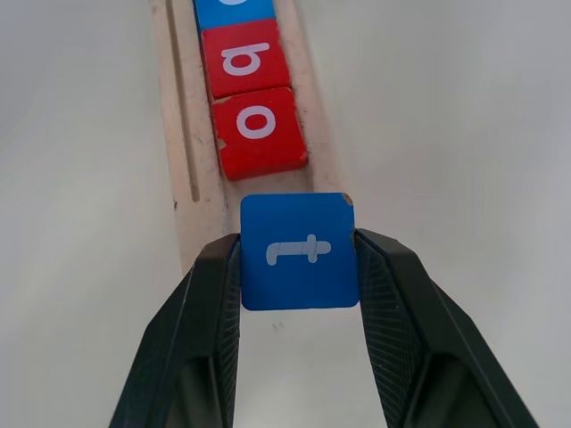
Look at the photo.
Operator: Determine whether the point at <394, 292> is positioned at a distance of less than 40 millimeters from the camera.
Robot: no
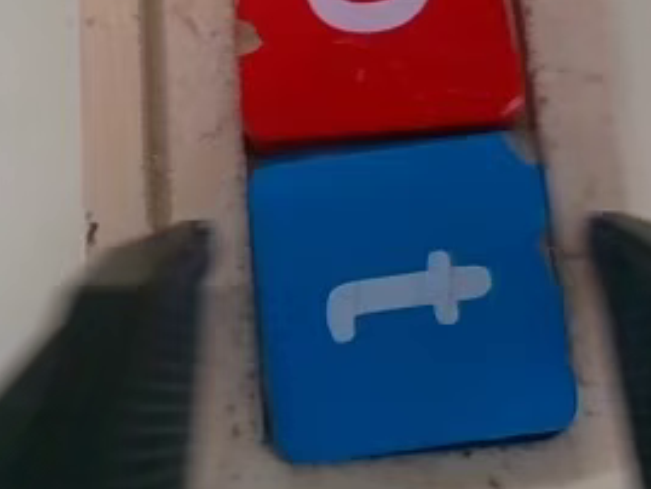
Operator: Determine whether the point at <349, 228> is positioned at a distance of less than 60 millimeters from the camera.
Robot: no
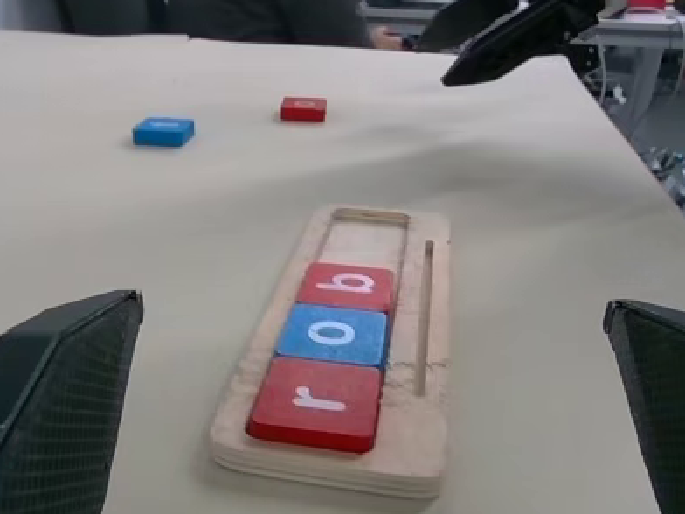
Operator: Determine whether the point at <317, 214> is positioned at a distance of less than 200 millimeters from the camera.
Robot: no
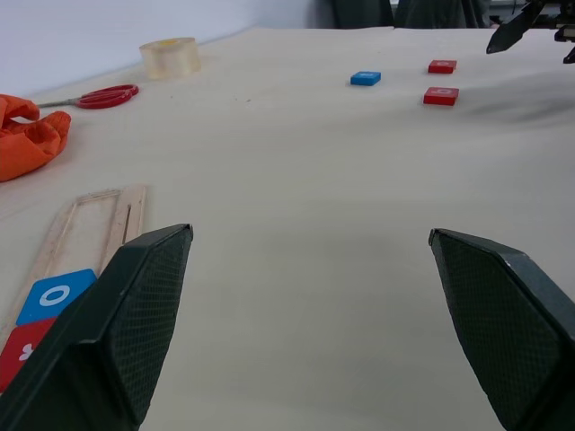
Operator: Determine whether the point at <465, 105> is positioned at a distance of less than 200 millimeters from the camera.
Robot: no
